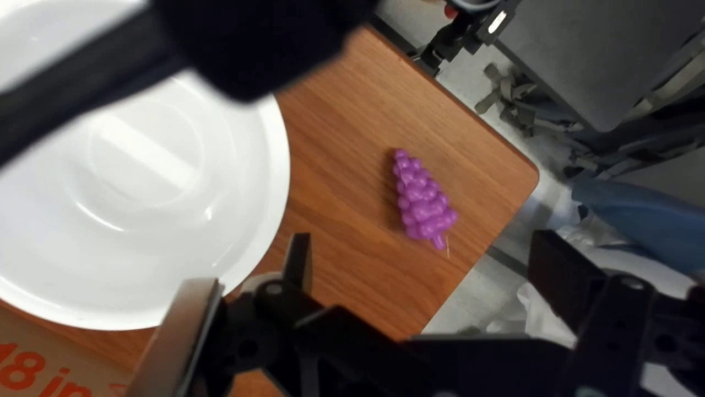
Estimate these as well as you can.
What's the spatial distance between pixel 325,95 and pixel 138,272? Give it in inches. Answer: The distance is about 7.6 in.
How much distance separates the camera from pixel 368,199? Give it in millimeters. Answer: Roughly 344 mm from the viewpoint.
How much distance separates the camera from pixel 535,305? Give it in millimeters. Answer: Approximately 965 mm.
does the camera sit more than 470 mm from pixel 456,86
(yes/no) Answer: Yes.
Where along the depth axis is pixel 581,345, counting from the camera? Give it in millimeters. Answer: It's 84 mm away.
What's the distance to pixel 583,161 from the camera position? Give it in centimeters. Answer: Depth: 101.8 cm.
